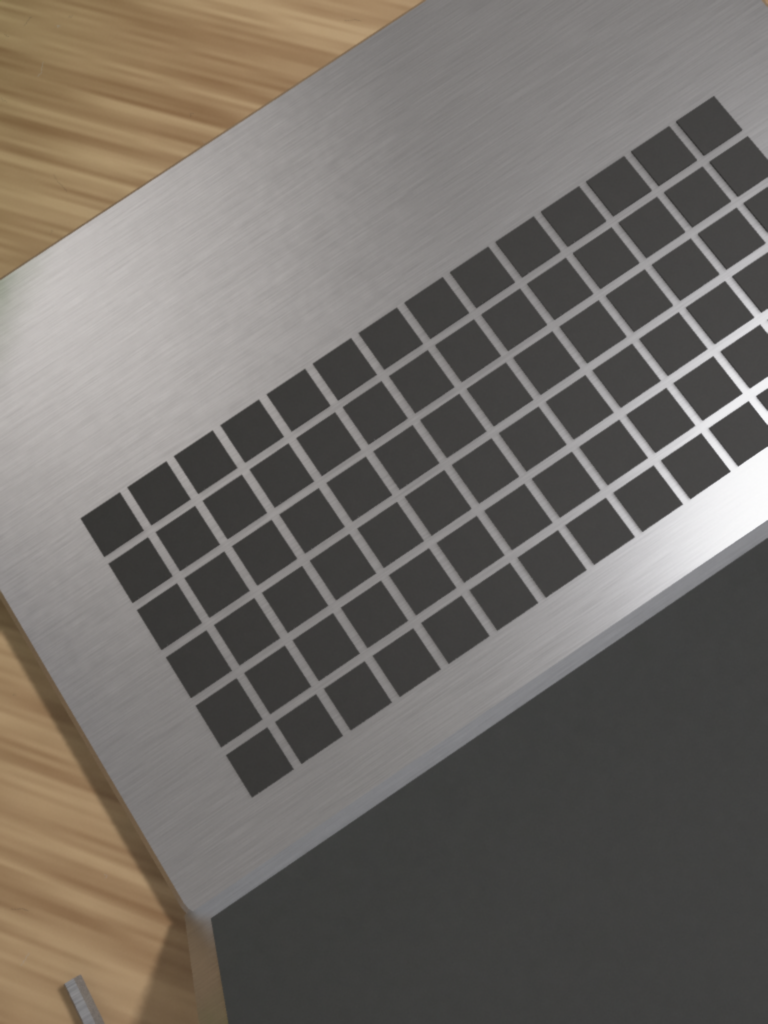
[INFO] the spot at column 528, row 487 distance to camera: 408 mm.
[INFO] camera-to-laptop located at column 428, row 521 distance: 408 mm.
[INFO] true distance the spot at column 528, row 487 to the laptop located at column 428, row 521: 35 mm.
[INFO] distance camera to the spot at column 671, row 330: 414 mm.
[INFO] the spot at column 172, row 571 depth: 414 mm.
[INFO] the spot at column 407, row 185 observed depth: 435 mm.
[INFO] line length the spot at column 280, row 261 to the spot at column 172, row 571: 115 mm.
